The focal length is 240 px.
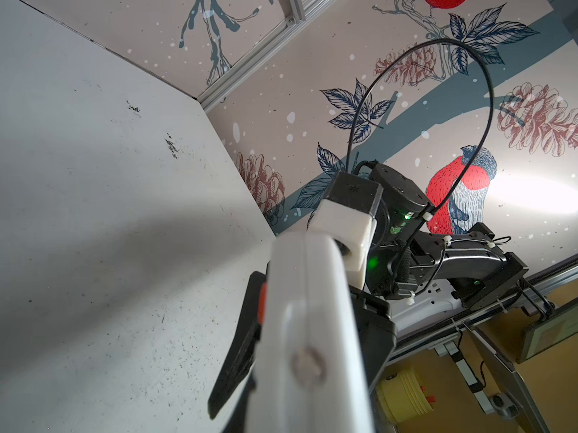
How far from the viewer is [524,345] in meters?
0.611

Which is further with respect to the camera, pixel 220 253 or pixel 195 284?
pixel 220 253

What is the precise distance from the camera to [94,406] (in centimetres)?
22.2

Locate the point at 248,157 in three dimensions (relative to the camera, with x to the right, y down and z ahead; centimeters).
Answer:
(-14.1, -19.7, 86.4)

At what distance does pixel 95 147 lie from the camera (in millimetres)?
363

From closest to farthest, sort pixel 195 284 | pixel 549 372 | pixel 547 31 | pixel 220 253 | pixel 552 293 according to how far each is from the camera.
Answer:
pixel 195 284 < pixel 220 253 < pixel 547 31 < pixel 552 293 < pixel 549 372

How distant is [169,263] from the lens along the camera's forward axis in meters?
0.371

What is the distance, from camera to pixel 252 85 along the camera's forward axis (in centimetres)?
83.3

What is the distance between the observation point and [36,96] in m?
0.324

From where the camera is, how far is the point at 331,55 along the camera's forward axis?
75.3cm

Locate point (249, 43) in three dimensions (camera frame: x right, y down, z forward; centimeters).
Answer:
(-12.5, -51.2, 76.6)

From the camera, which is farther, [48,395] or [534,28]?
[534,28]

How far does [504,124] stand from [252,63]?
76.8cm

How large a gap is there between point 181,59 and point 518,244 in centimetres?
108.1

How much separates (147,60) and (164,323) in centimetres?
62.9

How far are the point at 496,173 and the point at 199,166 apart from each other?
0.806m

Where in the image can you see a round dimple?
(307,365)

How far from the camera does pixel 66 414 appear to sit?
0.205 m
